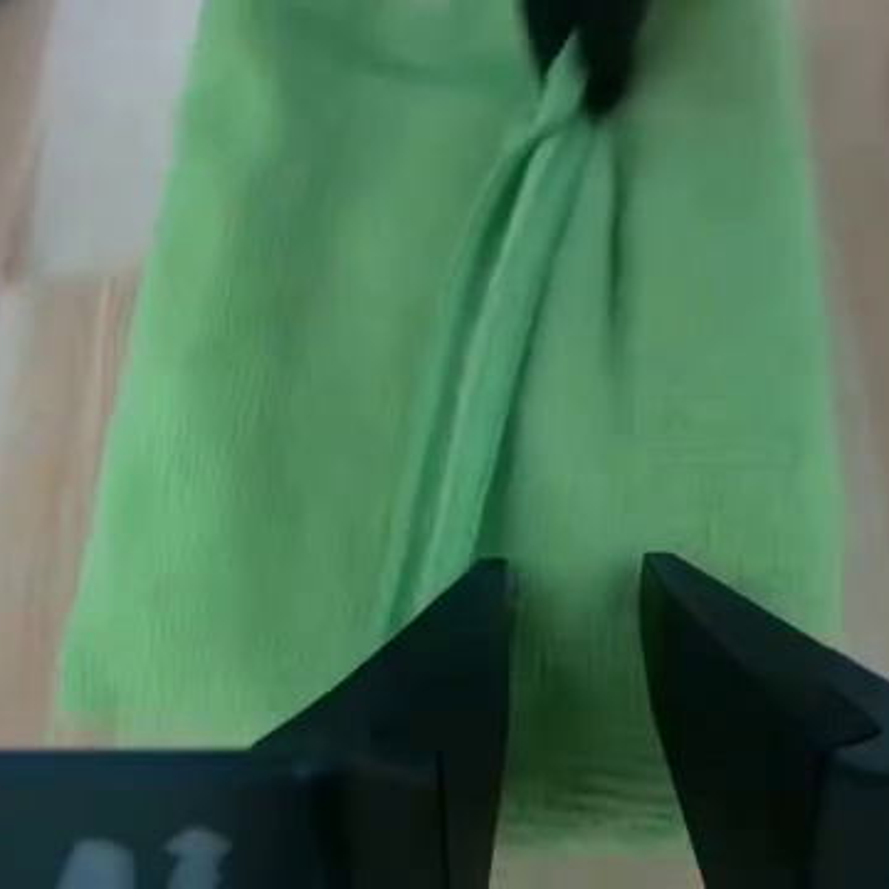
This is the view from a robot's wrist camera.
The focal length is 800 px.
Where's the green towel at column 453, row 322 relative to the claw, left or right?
Left
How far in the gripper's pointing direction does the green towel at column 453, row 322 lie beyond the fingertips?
1.7 in
